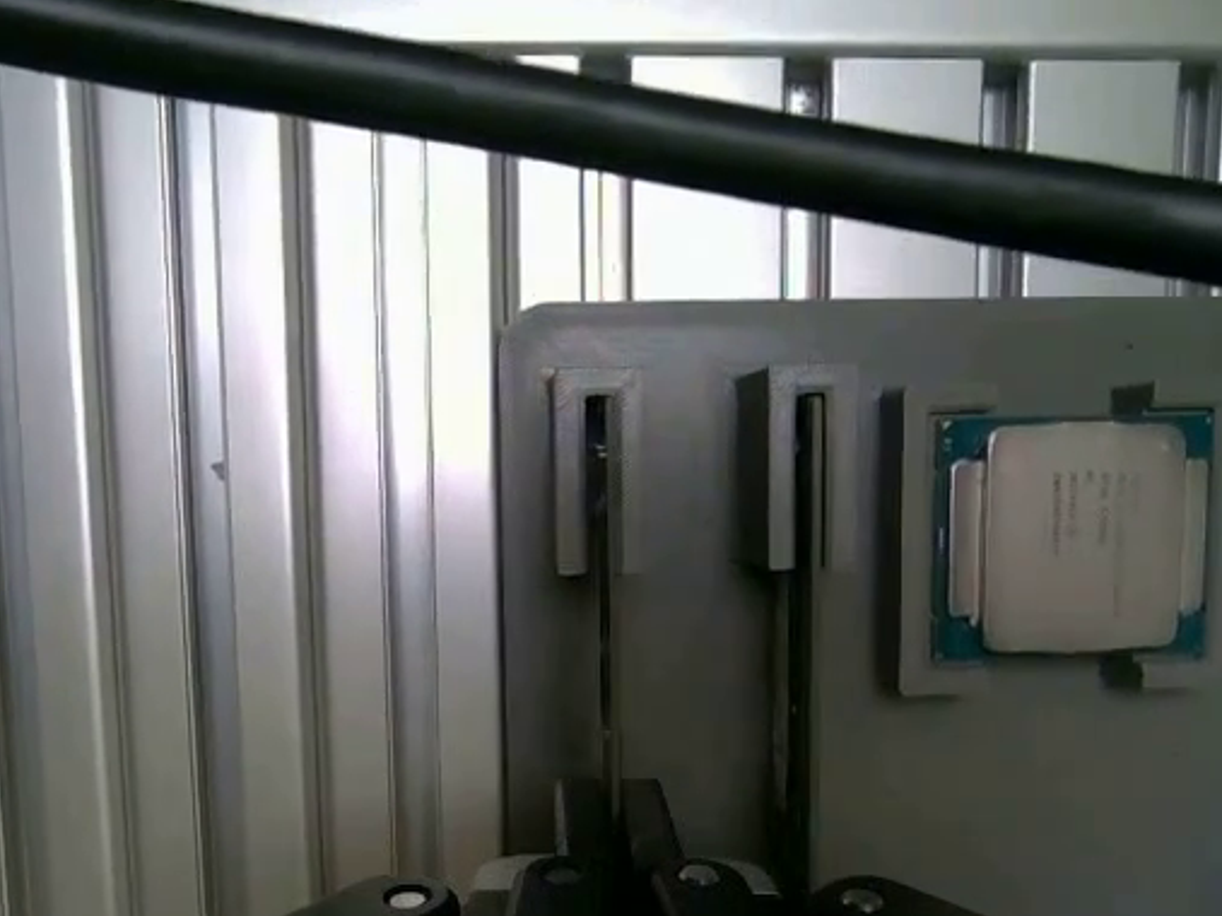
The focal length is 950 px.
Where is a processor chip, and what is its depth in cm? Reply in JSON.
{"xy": [1073, 519], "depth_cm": 17.4}
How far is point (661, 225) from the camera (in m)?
0.185
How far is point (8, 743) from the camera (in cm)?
19.2
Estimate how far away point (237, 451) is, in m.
0.187
